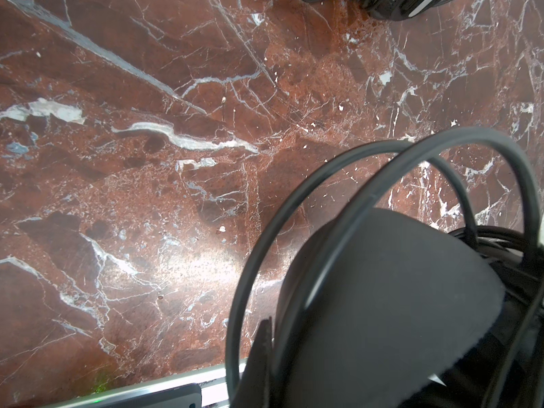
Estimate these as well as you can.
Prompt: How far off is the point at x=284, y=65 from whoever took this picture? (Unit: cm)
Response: 23.8

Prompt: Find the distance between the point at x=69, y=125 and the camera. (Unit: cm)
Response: 18.4

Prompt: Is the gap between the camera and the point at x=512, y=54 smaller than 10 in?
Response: no

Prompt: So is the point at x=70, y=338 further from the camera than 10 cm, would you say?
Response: yes

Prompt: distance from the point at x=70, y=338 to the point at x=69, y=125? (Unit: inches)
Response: 6.7

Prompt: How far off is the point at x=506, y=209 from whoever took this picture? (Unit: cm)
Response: 45.6

